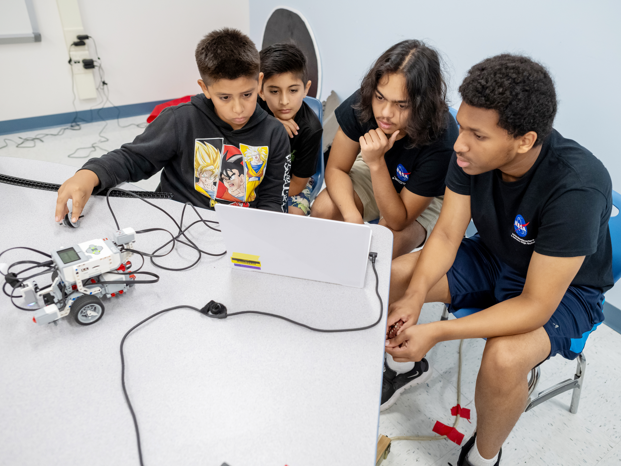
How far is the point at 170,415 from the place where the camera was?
0.69 m

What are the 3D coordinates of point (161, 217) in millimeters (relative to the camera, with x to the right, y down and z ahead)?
(-394, -42, 1147)

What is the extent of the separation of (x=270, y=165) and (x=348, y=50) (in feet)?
5.29

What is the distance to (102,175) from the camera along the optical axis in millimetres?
1150

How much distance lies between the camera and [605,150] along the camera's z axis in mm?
1676

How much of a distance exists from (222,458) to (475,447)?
85cm

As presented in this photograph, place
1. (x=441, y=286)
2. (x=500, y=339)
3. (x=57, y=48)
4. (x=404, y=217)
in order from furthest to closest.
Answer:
(x=57, y=48) > (x=404, y=217) > (x=441, y=286) > (x=500, y=339)

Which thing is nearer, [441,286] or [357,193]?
[441,286]

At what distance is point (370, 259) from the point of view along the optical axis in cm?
105

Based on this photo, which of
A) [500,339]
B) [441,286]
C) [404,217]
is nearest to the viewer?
[500,339]

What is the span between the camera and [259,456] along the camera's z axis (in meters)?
0.64

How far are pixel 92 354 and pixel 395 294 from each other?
0.89 m

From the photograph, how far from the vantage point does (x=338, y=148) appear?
1647 millimetres

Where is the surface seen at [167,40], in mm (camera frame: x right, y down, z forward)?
(-1152, -1553, 3485)

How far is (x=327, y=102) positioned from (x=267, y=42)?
2.76ft

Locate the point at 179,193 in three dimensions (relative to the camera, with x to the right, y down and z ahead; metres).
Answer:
(-0.43, -0.13, 1.43)

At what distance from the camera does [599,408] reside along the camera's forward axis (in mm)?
1472

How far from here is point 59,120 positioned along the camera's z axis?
334 centimetres

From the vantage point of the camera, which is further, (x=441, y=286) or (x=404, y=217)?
(x=404, y=217)

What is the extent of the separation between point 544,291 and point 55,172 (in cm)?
139

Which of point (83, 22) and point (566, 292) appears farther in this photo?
point (83, 22)

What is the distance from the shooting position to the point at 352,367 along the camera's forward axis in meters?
0.78

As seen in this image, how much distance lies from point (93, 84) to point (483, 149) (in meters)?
3.25
